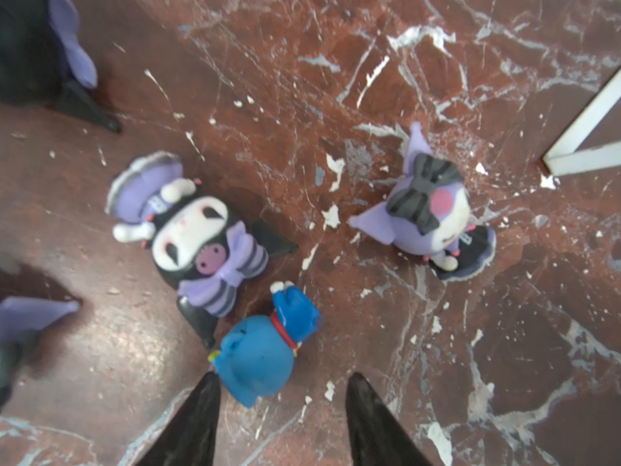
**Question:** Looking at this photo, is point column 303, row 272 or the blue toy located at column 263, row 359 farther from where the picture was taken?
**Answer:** Point column 303, row 272 is farther.

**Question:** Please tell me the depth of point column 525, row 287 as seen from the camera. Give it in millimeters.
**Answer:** Close to 173 millimeters.

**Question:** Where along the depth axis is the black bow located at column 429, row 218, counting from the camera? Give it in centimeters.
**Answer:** It's 11.2 centimeters away.

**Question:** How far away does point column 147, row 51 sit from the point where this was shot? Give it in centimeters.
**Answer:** I'd estimate 10.8 centimeters.

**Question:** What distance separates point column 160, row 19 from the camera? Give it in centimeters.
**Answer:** Point column 160, row 19 sits about 11.0 centimeters away.

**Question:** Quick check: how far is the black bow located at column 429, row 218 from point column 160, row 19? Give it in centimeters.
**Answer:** Somewhere around 14.1 centimeters.

